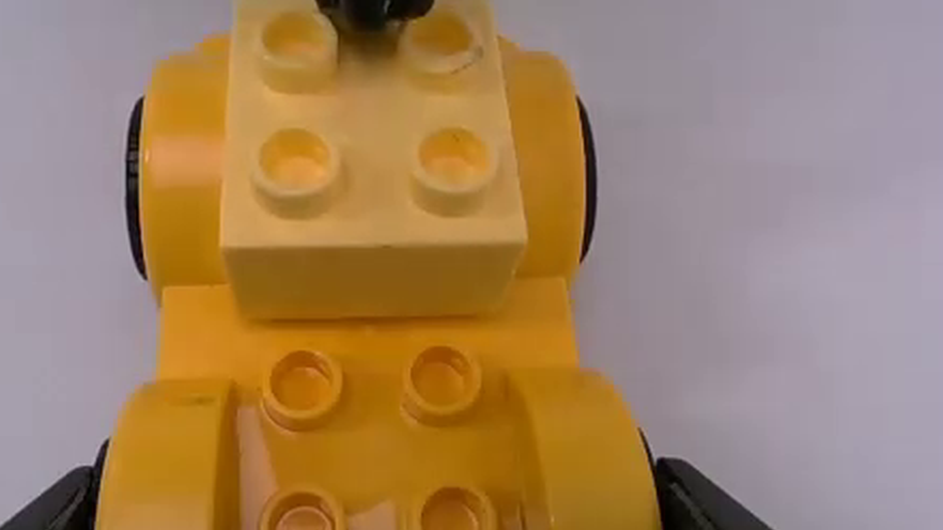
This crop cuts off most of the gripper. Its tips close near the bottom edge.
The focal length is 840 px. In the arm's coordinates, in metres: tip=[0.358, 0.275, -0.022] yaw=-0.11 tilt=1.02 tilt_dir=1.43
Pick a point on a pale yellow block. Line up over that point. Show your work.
Pale yellow block: at (375, 165)
Going straight down, the gripper lands at: (382, 513)
Offset right in the image ≈ -0.002 m
Offset up in the image ≈ 0.030 m
Image right, in the arm's axes = (cos(yaw), sin(yaw)) = (cos(-0.11), sin(-0.11)) = (0.994, -0.110)
Image up, in the arm's axes = (-sin(yaw), cos(yaw)) = (0.110, 0.994)
Move = offset right × image right + offset up × image up = -0.002 × (0.994, -0.110) + 0.030 × (0.110, 0.994) = (0.001, 0.030) m
Goal = tip + move = (0.358, 0.275) + (0.001, 0.030) = (0.359, 0.305) m
Distance to move = √(0.001² + 0.030²) = 0.030 m
Lined up before moving (within 0.02 m)? 0.030 ≥ 0.02, so no
